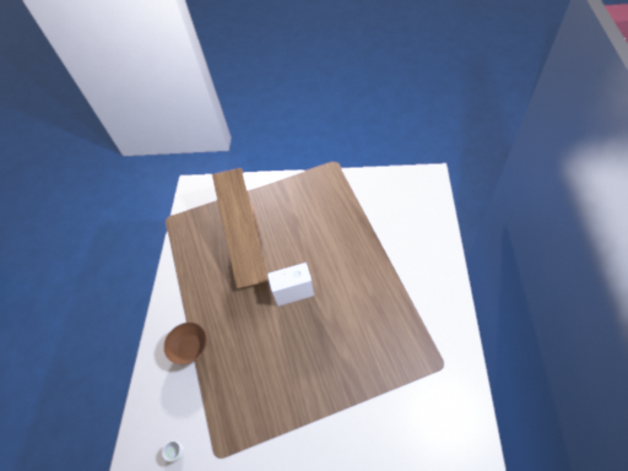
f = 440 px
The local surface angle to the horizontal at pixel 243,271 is 30°.
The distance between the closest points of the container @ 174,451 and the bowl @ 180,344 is 5.1 in.
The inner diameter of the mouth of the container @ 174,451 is 1.2 in.
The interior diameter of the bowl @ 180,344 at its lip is 3.2 in.
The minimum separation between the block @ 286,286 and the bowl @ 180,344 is 5.8 in.
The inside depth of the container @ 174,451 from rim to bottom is 0.7 in.
